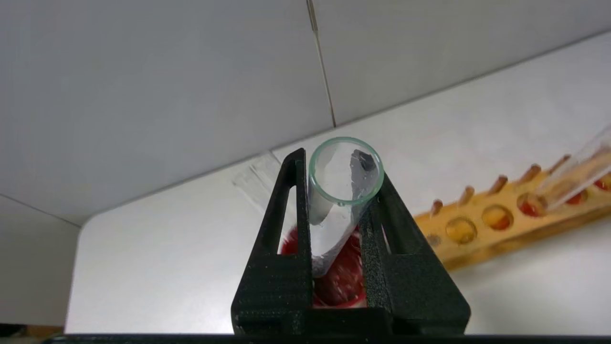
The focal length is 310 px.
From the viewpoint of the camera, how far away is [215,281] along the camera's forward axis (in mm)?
355

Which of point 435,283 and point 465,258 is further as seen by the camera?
point 465,258

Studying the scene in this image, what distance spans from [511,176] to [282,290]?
1.171ft

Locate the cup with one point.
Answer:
[340,286]

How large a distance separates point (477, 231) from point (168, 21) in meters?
0.30

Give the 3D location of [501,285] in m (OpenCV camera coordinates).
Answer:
(0.189, 0.110, 0.290)

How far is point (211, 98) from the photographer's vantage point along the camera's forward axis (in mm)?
331

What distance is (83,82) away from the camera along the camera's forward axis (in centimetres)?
28.0

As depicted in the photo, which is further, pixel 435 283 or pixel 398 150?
pixel 398 150

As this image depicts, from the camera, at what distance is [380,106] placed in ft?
1.35

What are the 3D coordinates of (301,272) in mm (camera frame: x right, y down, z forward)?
(0, 25, 76)

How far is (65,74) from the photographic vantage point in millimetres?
269

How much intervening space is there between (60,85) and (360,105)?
0.32 meters

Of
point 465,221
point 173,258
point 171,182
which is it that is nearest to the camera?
point 465,221

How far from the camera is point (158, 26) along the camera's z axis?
255 millimetres

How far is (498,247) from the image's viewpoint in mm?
293

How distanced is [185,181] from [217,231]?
98 mm

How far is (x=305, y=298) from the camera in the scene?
70 millimetres
